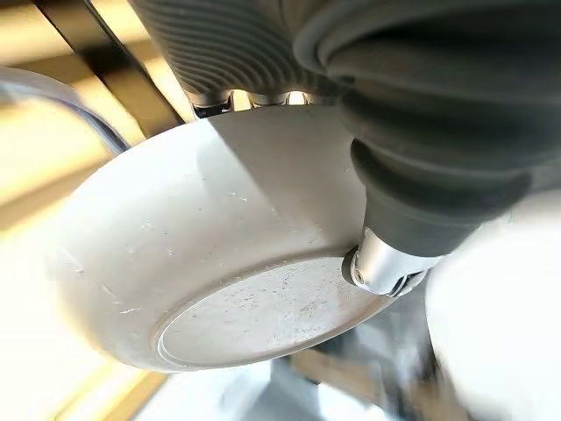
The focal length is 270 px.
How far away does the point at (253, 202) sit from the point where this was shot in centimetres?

9.7 cm.

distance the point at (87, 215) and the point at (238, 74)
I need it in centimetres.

7.2 cm.

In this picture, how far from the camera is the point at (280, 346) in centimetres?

22.4 cm.

